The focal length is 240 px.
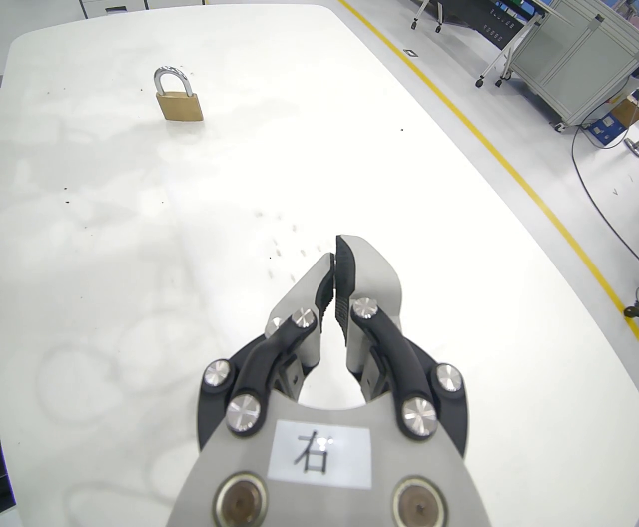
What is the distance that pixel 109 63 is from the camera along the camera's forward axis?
325 millimetres

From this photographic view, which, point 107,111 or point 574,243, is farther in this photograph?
point 574,243

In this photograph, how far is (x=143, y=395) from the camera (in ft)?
0.567

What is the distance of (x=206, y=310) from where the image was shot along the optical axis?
0.674 feet

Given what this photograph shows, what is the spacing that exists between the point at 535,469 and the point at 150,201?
1.482 ft

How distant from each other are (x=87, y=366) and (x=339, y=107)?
0.417 meters

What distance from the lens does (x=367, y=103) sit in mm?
375

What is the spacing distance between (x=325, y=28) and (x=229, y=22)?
7.38 inches

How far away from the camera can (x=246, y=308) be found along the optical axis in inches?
8.31

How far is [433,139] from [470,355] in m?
0.315

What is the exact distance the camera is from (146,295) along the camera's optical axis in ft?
0.668

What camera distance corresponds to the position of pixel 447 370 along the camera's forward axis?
0.068 metres

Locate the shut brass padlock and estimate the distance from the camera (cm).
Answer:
[178, 102], 27.5 cm

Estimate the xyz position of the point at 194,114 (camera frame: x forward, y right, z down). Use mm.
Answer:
(290, -153, -174)

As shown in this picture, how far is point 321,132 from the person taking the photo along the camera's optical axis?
32.4 cm

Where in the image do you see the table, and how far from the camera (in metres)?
(399, 200), 0.296 metres

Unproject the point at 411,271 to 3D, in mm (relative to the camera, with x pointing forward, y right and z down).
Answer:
(255, 100, 19)

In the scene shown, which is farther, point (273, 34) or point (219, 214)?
point (273, 34)

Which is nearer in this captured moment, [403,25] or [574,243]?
[574,243]
